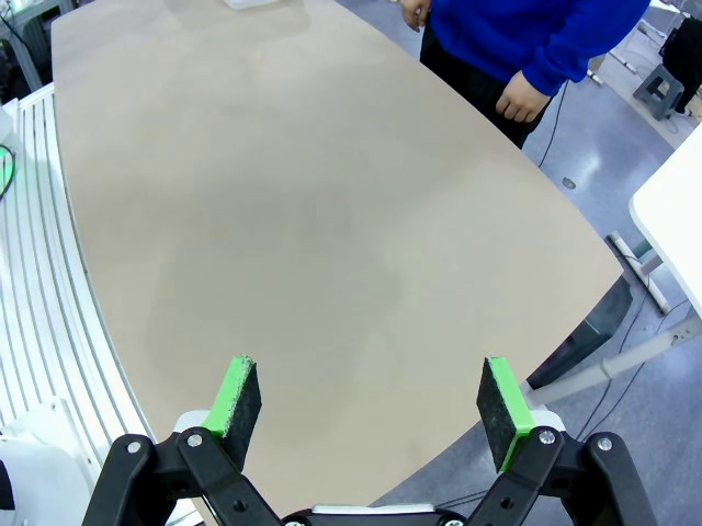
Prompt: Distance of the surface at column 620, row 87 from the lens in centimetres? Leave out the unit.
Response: 255.1

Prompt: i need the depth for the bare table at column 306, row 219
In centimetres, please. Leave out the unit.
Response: 44.4

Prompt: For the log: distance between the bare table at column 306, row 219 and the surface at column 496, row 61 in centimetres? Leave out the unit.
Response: 60.6

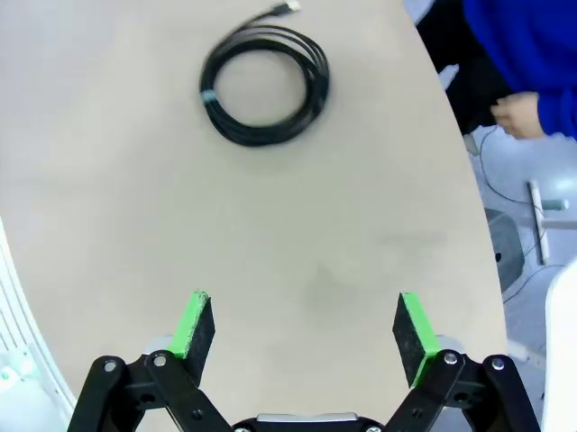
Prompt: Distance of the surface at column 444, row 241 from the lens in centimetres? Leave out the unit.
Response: 38.5

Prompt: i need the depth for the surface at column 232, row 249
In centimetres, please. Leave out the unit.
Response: 34.2

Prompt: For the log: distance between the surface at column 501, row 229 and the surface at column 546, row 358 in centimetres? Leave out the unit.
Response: 59.3

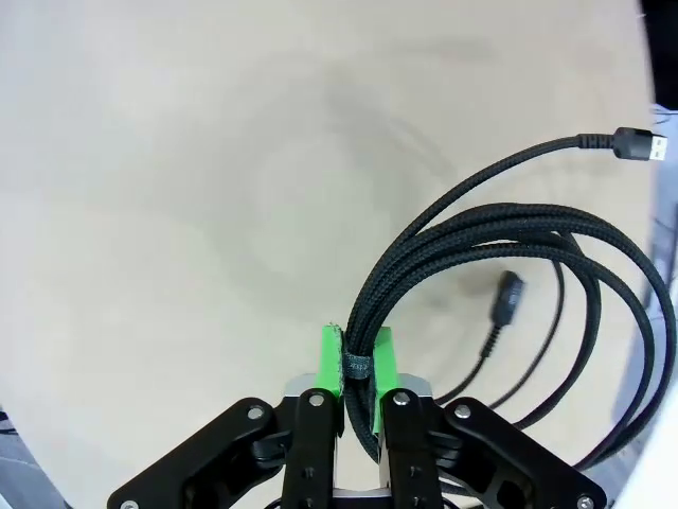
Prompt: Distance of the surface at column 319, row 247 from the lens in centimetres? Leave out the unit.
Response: 22.0

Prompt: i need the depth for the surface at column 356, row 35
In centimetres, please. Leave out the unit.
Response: 18.1

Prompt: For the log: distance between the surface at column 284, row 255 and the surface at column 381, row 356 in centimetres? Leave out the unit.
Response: 11.0

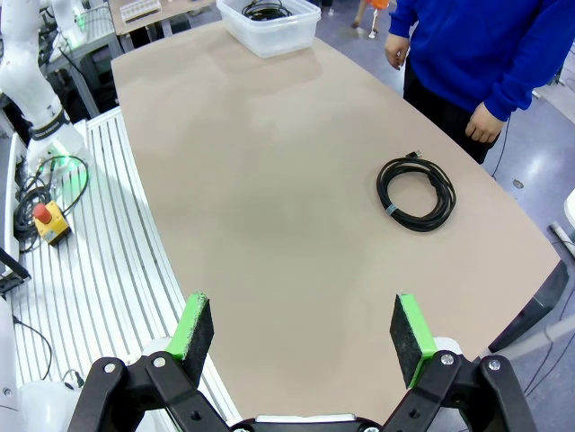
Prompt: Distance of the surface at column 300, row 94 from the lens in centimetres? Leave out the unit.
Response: 70.1

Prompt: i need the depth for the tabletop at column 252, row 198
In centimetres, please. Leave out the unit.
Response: 53.9

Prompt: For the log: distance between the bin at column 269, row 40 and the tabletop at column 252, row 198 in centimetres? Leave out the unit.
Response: 47.4

